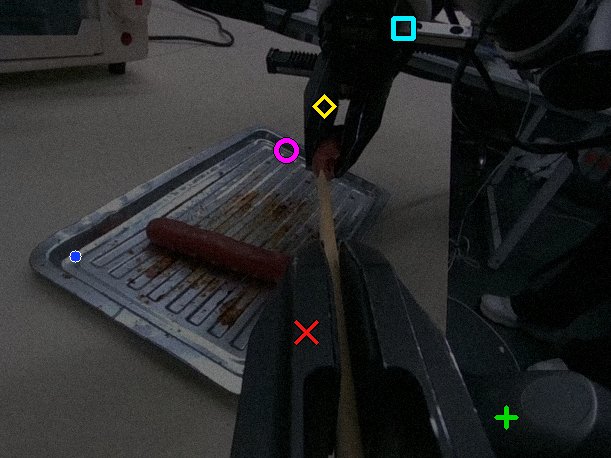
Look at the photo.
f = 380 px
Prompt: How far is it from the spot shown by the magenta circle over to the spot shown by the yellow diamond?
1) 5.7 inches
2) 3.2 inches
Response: 1

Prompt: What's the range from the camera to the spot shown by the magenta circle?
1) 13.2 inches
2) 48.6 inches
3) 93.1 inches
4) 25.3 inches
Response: 1

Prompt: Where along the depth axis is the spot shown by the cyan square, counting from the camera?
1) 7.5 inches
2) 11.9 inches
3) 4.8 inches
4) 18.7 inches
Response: 1

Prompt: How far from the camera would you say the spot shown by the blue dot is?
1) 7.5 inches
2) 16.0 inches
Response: 1

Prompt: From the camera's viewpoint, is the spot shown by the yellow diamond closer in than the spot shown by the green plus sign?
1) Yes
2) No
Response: 1

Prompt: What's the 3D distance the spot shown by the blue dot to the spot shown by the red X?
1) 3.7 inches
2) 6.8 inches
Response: 2

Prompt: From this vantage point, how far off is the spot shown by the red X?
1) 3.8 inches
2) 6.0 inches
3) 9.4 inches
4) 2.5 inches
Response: 4

